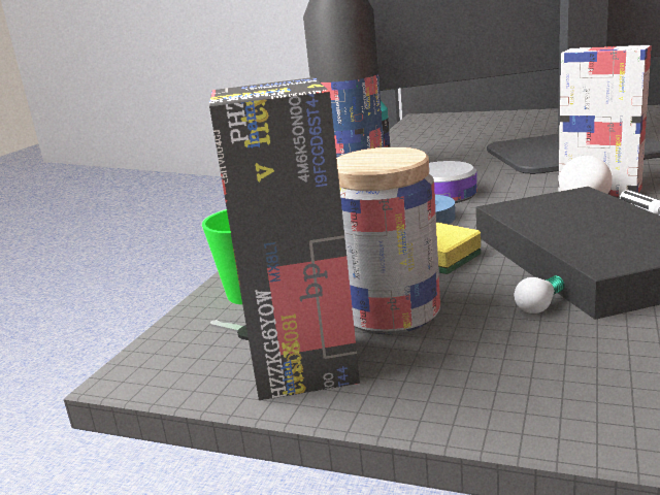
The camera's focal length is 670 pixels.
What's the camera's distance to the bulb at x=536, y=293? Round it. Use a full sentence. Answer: The estimated depth of the bulb at x=536, y=293 from the camera is 21 inches.
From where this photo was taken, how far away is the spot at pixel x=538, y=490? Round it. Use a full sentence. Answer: From the look of it, the spot at pixel x=538, y=490 is 15 inches from the camera.
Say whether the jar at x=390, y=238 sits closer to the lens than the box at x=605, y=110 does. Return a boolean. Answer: true
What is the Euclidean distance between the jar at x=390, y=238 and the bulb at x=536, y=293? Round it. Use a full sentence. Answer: The real-world distance between the jar at x=390, y=238 and the bulb at x=536, y=293 is approximately 5 inches.
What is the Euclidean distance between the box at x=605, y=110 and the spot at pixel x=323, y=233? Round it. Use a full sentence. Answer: Taking depth into account, the box at x=605, y=110 and the spot at pixel x=323, y=233 are 19 inches apart.
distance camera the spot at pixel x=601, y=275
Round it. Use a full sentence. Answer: The picture puts the spot at pixel x=601, y=275 at a depth of 20 inches.
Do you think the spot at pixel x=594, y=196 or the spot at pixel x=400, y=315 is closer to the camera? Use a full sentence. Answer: Checking the spot at pixel x=594, y=196 against the spot at pixel x=400, y=315, the one with less depth is the spot at pixel x=400, y=315.
